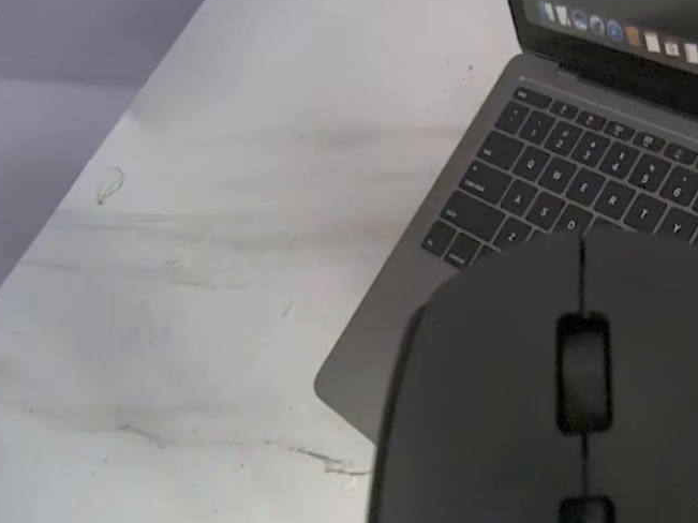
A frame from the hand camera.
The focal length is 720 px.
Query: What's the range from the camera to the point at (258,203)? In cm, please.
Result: 53.1 centimeters
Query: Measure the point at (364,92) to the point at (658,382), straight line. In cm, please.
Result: 44.1 centimeters
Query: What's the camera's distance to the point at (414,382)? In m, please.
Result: 0.094 meters
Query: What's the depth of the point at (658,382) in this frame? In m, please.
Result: 0.083 meters
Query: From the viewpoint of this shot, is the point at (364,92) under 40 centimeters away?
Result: no
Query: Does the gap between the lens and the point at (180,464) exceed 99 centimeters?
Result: no
